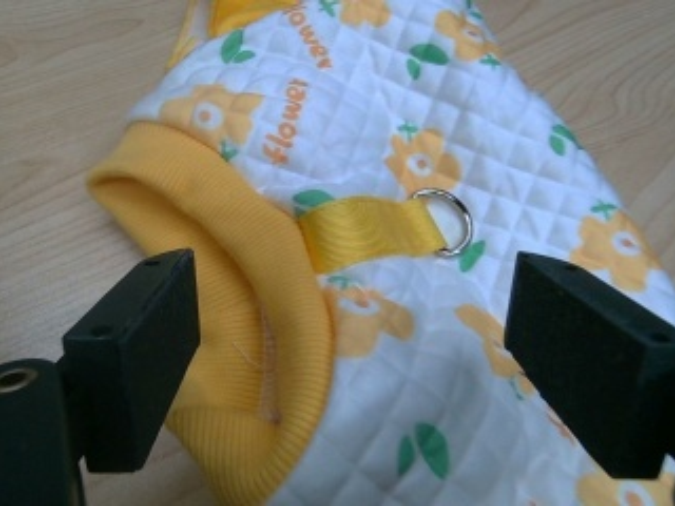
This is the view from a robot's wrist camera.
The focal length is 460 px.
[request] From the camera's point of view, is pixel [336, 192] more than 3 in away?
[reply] Yes
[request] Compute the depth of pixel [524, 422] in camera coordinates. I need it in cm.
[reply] 11.5 cm
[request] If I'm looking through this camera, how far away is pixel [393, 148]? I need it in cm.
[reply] 16.0 cm
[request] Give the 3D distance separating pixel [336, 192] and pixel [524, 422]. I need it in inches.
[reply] 3.1 in
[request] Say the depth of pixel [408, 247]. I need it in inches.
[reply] 5.5 in
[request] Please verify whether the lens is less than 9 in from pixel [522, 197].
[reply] Yes
